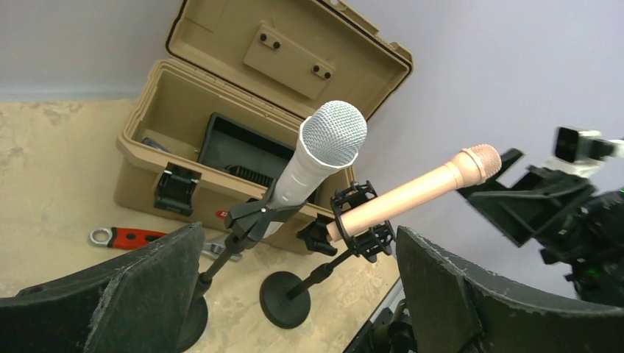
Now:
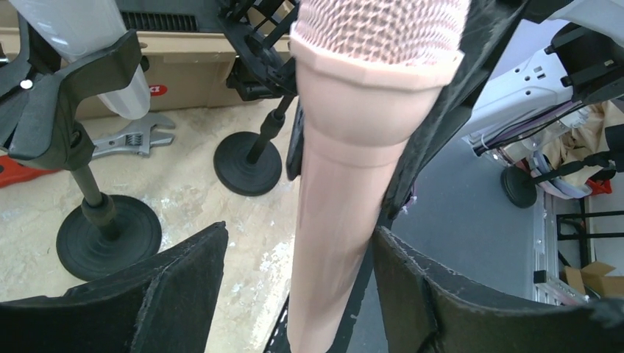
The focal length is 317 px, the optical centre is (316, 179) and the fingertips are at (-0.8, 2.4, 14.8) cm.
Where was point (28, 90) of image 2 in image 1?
[263, 212]
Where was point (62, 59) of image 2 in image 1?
[271, 204]
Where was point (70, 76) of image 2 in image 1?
[277, 212]
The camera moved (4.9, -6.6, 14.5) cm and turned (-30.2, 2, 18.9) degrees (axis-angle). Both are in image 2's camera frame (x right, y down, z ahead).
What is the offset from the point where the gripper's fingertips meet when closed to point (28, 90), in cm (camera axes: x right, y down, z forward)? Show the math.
Match in image 1: (263, 212)
Lens distortion: small
With the camera's turn undone = (263, 212) rotated by (30.2, -2, -18.9) degrees = (232, 59)
Disparity in x = 232 - 28 = 204 px
Pixels from centre = 232 - 316 = -84 px
Depth = (focal length · move right - pixels from centre · move ahead) / disparity = (317 · 4.9 - (-84) · 14.5) / 204 = (1553.3 - (-1218)) / 204 = 2771.3 / 204 = 13.6 cm
Right of the camera ≈ -12.6 cm
Down from the camera ≈ -3.8 cm
From the fingertips = (right, down, depth) - fingertips = (-12.6, -3.8, 13.6) - (-0.8, 2.4, 14.8) = (-11.8, -6.2, -1.2) cm
Between the fingers? no
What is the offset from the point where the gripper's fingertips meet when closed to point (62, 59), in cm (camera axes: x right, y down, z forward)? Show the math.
Match in image 1: (271, 204)
Lens distortion: small
With the camera's turn undone = (271, 204) rotated by (30.2, -2, -18.9) degrees = (237, 47)
Disparity in x = 237 - 62 = 175 px
Pixels from centre = 237 - 316 = -79 px
Depth = (focal length · move right - pixels from centre · move ahead) / disparity = (317 · 4.9 - (-79) · 14.5) / 175 = (1553.3 - (-1145.5)) / 175 = 2698.8 / 175 = 15.4 cm
Right of the camera ≈ -12.6 cm
Down from the camera ≈ -5.9 cm
From the fingertips = (right, down, depth) - fingertips = (-12.6, -5.9, 15.4) - (-0.8, 2.4, 14.8) = (-11.8, -8.3, 0.6) cm
Between the fingers? no
